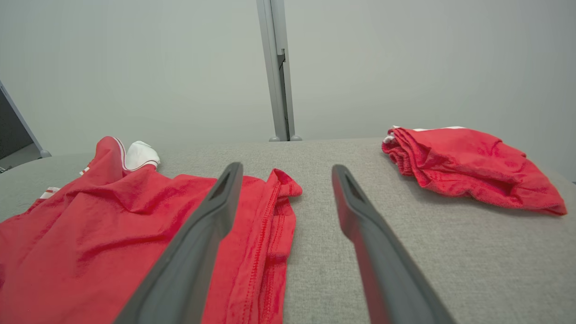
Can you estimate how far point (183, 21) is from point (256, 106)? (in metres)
Between point (256, 106) and point (183, 21), the distance is 0.299 metres.

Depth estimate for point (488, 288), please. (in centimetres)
Looking through the camera, point (488, 288) is about 17.0 centimetres away.

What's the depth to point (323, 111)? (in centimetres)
In this image, the depth of point (323, 111) is roughly 69.2 centimetres.

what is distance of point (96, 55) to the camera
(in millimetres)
Looking through the camera, point (96, 55) is about 687 millimetres away.

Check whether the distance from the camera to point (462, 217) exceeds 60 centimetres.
No

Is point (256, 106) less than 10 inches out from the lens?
No

